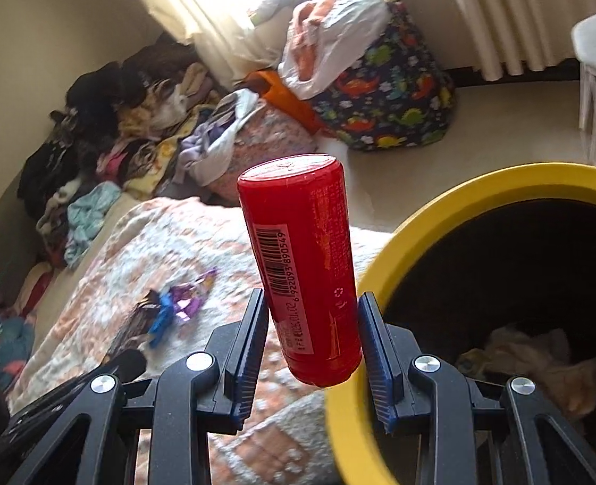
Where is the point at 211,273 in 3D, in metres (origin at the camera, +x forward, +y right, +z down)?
(0.407, -0.111, 0.041)

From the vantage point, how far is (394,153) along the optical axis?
1.177 m

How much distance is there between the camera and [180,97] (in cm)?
156.6

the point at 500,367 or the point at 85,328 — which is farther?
the point at 85,328

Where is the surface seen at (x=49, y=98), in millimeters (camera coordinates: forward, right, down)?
(1689, -1844, -999)

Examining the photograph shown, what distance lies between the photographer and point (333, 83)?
0.974m

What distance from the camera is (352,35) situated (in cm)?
81.7

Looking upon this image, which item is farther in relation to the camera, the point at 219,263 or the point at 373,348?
the point at 219,263

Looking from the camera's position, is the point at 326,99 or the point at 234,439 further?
the point at 326,99

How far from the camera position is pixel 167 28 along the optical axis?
154.6 centimetres

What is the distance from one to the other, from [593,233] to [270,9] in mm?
1677

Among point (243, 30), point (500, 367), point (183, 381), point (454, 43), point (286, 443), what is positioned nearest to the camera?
point (183, 381)

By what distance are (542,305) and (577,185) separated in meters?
0.158

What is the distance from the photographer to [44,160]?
57.67 inches

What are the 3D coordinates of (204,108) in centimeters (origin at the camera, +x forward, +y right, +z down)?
(169.5, -53.8, -75.2)

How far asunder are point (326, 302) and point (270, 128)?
1.410m

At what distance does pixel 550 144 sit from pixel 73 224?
1914 millimetres

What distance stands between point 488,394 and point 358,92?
1.044 meters

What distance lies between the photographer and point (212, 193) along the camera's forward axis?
1.591m

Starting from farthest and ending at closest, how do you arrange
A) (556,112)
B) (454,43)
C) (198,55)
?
1. (198,55)
2. (454,43)
3. (556,112)

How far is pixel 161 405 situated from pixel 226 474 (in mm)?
223

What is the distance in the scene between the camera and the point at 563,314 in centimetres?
25.9

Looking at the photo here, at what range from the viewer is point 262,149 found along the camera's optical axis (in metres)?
1.388
